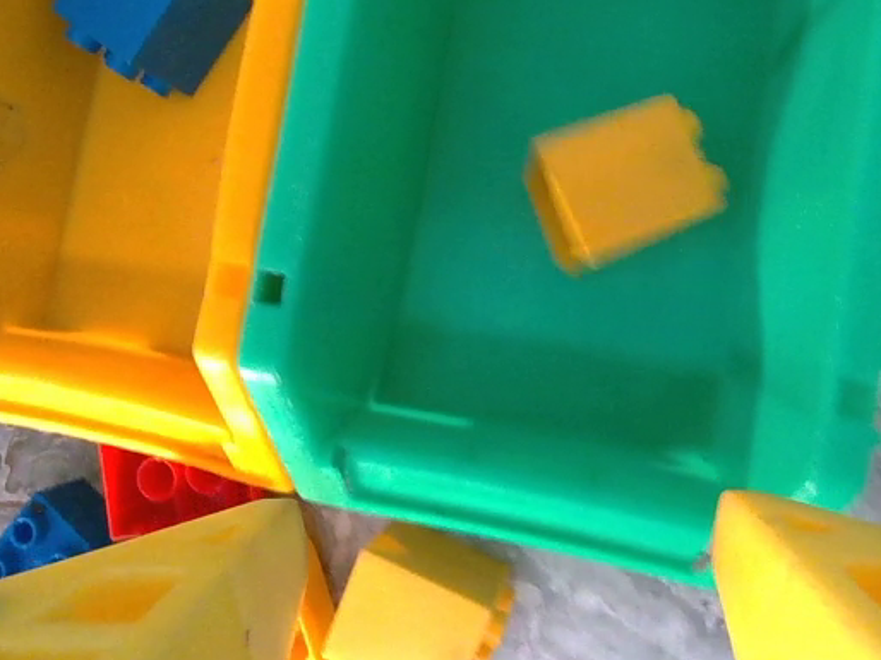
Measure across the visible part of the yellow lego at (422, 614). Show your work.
True size: about 4.3 cm
Endpoints: (347, 586), (499, 643)
Apparent size = sqrt((499 - 347)^2 + (643 - 586)^2) = 162 px
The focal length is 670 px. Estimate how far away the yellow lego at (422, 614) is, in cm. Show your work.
Depth = focal length * true size / apparent size = 670 * 4.3 / 162 = 17.8 cm
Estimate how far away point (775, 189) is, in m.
0.17
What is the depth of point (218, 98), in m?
0.22
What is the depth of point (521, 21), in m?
0.21
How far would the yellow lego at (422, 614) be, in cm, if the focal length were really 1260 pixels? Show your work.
Depth = focal length * true size / apparent size = 1260 * 4.3 / 162 = 33.4 cm
